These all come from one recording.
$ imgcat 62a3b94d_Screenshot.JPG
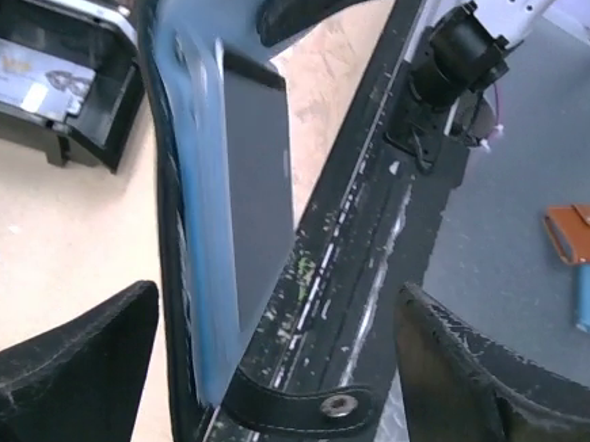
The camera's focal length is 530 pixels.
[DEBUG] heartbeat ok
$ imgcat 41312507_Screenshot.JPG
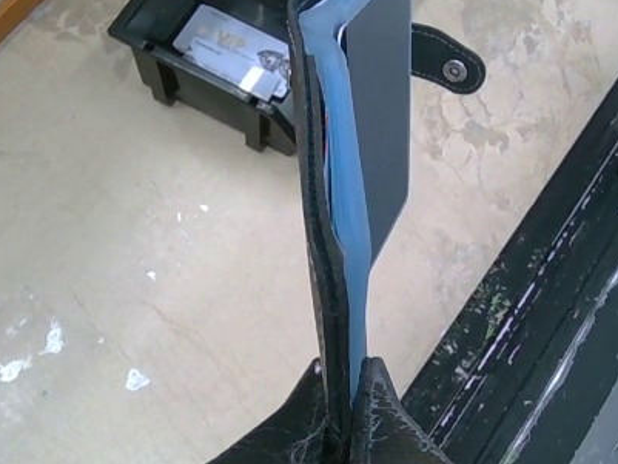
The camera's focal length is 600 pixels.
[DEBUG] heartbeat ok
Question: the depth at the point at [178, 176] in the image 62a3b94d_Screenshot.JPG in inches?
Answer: Estimated at 4.1 in.

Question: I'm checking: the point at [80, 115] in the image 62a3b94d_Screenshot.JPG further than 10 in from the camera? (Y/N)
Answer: Y

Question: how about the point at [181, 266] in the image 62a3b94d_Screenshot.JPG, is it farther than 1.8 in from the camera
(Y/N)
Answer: Y

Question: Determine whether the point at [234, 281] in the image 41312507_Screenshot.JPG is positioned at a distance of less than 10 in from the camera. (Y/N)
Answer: N

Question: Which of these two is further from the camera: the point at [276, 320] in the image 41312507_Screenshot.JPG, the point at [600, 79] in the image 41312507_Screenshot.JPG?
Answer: That would be the point at [600, 79] in the image 41312507_Screenshot.JPG.

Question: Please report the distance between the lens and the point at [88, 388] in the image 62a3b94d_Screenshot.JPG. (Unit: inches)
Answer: 4.0 in or so.

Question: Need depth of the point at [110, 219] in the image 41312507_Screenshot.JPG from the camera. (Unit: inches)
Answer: 20.5 in from the camera.

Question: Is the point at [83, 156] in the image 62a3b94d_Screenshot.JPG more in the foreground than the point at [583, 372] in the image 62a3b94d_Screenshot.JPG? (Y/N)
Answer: Y

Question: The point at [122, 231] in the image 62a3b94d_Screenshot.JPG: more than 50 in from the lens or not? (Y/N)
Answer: N

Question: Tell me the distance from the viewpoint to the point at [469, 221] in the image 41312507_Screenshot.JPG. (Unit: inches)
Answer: Roughly 21.4 in.

